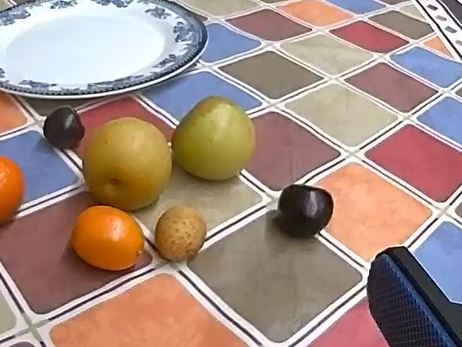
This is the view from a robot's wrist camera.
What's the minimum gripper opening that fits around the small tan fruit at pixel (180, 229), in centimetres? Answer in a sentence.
The small tan fruit at pixel (180, 229) has a width of 2.4 cm.
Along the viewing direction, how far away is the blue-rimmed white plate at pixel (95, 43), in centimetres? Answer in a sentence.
The distance from the camera to the blue-rimmed white plate at pixel (95, 43) is 44.8 cm.
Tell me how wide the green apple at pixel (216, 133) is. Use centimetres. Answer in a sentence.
The real width of the green apple at pixel (216, 133) is roughly 4.4 cm.
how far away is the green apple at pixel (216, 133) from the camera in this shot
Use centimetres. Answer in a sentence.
Measured from the camera, the green apple at pixel (216, 133) is 27.0 cm away.
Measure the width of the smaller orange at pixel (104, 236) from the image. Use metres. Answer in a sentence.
The estimated width of the smaller orange at pixel (104, 236) is 0.035 m.
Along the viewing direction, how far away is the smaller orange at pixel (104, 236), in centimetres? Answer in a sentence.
Seen from the camera, the smaller orange at pixel (104, 236) lies at a depth of 22.7 cm.
